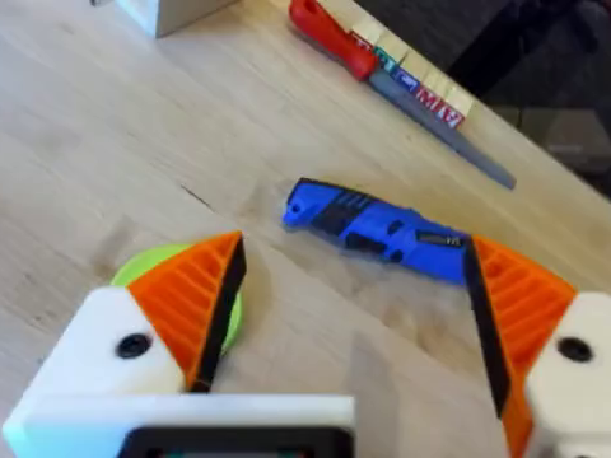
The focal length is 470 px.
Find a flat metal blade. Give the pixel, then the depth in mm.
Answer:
[429,118], 485 mm

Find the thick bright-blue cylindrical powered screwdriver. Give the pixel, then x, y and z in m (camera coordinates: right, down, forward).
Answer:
[376,232], at (0.057, 0.003, 0.374)

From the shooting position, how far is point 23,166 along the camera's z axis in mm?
341

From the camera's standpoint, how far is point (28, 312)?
30.9 centimetres

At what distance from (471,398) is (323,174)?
23.1 cm

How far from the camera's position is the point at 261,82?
43.9 cm

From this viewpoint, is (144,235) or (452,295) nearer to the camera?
(144,235)

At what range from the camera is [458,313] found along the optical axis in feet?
1.354

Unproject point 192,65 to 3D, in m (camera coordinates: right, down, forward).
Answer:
(-0.099, -0.145, 0.420)

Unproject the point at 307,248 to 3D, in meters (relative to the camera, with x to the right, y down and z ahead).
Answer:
(0.002, 0.016, 0.388)

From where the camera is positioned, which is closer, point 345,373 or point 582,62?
point 345,373

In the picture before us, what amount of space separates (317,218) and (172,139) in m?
0.134

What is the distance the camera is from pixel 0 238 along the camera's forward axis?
319 millimetres

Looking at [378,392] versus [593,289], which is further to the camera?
[593,289]

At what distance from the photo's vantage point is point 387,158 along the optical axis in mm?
456

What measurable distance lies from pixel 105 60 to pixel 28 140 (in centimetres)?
9.3

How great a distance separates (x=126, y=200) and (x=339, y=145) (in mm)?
194

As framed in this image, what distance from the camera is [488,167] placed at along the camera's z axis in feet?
1.614

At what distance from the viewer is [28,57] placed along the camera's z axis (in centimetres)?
37.2
